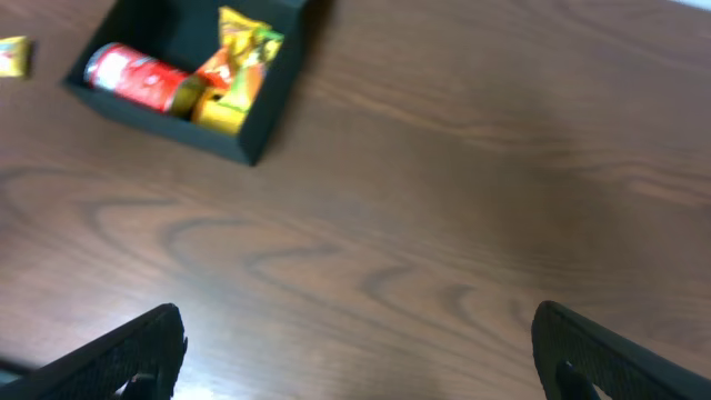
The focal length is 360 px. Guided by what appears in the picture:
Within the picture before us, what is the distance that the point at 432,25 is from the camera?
519 mm

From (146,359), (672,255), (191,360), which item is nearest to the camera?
(146,359)

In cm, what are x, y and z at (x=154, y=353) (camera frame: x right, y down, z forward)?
(-4.7, 3.7, 8.5)

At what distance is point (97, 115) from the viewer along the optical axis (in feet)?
1.446

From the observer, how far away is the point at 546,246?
43.7 cm

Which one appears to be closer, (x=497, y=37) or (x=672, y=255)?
(x=672, y=255)

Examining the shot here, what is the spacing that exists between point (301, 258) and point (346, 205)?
8.1 centimetres

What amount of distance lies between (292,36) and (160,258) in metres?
0.293

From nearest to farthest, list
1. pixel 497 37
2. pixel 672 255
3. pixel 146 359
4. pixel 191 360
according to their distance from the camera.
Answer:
pixel 146 359 → pixel 191 360 → pixel 672 255 → pixel 497 37

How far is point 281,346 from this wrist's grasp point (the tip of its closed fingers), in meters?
0.323

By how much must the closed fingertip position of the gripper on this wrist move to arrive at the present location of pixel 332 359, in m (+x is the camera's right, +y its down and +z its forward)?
(-0.021, 0.137, 0.289)

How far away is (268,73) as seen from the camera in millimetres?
382

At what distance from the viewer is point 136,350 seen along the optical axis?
7.8cm

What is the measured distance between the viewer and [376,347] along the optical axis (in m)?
0.390

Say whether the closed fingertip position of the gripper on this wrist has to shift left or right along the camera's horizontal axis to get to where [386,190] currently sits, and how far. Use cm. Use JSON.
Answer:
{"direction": "right", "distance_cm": 4.1}

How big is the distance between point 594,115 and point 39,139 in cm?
71.6

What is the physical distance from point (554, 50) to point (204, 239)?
545 mm

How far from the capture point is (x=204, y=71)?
16.86 inches

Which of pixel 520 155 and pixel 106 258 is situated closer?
pixel 106 258

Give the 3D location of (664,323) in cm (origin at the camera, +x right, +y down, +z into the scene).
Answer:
(36.9, 14.8, 42.1)

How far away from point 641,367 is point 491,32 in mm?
558

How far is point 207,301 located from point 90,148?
23.6 centimetres

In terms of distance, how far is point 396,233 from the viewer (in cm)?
42.7

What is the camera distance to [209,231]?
411 mm

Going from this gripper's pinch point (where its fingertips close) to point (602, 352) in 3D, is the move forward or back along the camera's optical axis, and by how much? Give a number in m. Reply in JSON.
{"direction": "back", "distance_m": 0.027}

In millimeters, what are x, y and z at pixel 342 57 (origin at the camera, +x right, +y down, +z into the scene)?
(-13, -193, 492)

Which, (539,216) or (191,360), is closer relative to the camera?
(191,360)
